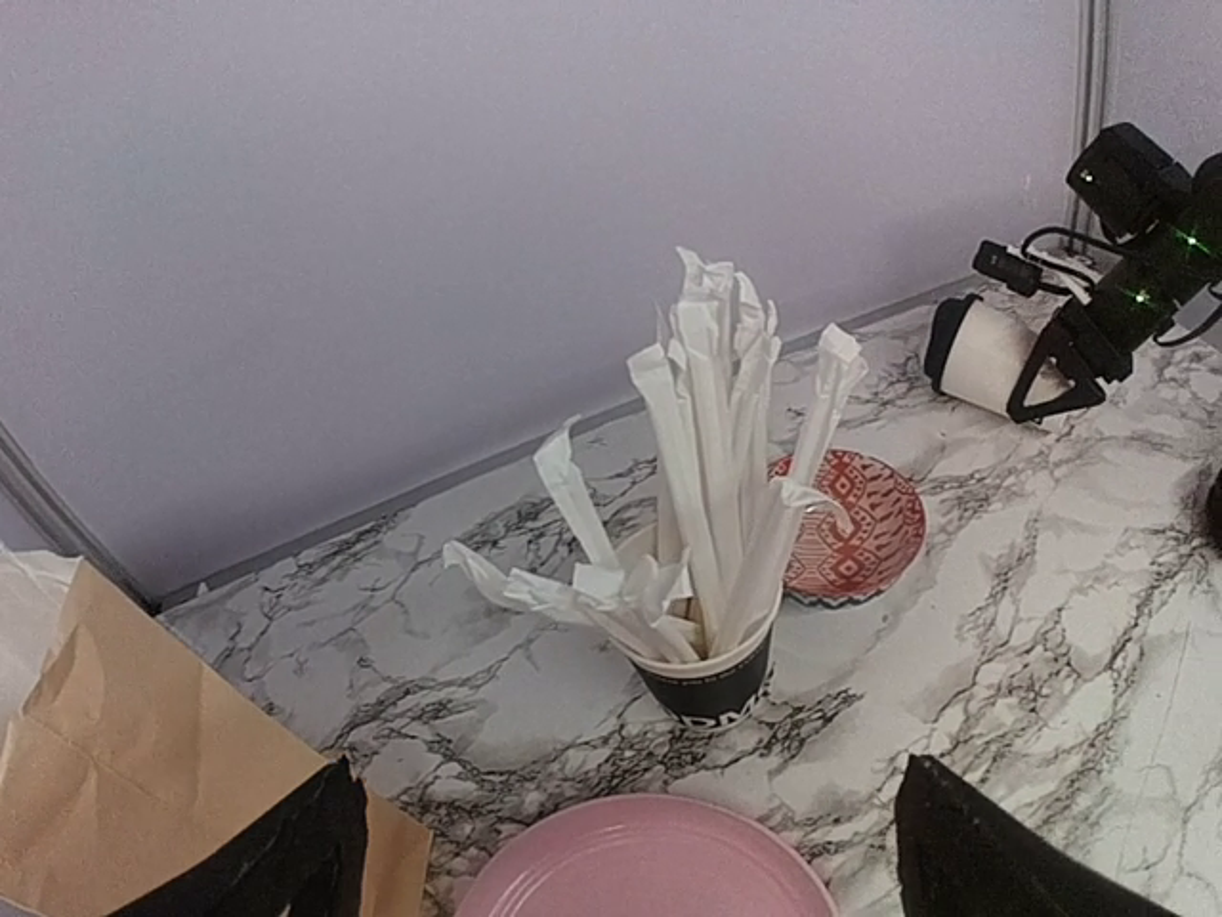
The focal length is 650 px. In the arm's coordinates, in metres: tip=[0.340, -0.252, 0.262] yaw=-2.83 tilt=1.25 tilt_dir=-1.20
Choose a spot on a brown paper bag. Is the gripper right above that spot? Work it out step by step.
Brown paper bag: pixel (138, 763)
Where the gripper would land: below the picture
Error right in the picture ~ -0.169 m
Error up in the picture ~ 0.018 m
Picture right, in the arm's axes = (cos(yaw), sin(yaw)) = (cos(-2.83), sin(-2.83)) = (-0.952, -0.307)
Picture up, in the arm's axes = (-sin(yaw), cos(yaw)) = (0.307, -0.952)
Move = error right * picture right + error up * picture up = -0.169 * (-0.952, -0.307) + 0.018 * (0.307, -0.952) = (0.166, 0.035) m
Goal = tip + move = (0.340, -0.252) + (0.166, 0.035) = (0.506, -0.217) m
Distance to move = sqrt(0.166**2 + 0.035**2) = 0.170 m
Lined up (within 0.02 m)? 0.170 >= 0.02, so no
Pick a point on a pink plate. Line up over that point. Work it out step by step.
Pink plate: pixel (621, 854)
Where the gripper would land: below the picture
Error right in the picture ~ -0.050 m
Error up in the picture ~ 0.049 m
Picture right, in the arm's axes = (cos(yaw), sin(yaw)) = (cos(-2.83), sin(-2.83)) = (-0.952, -0.307)
Picture up, in the arm's axes = (-sin(yaw), cos(yaw)) = (0.307, -0.952)
Move = error right * picture right + error up * picture up = -0.050 * (-0.952, -0.307) + 0.049 * (0.307, -0.952) = (0.063, -0.031) m
Goal = tip + move = (0.340, -0.252) + (0.063, -0.031) = (0.403, -0.283) m
Distance to move = sqrt(0.063**2 + (-0.031)**2) = 0.070 m
Lined up before moving (within 0.02 m)? 0.070 >= 0.02, so no
